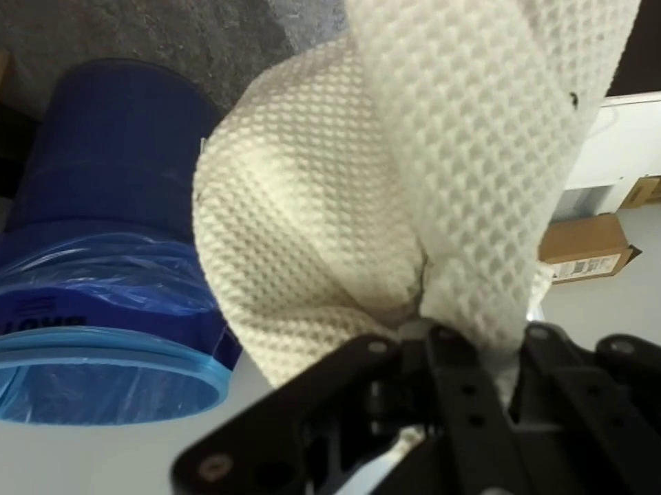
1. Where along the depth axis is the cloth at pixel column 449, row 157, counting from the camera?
128 mm
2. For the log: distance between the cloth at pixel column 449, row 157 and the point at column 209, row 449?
87 mm
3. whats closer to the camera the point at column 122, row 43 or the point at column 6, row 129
The point at column 122, row 43
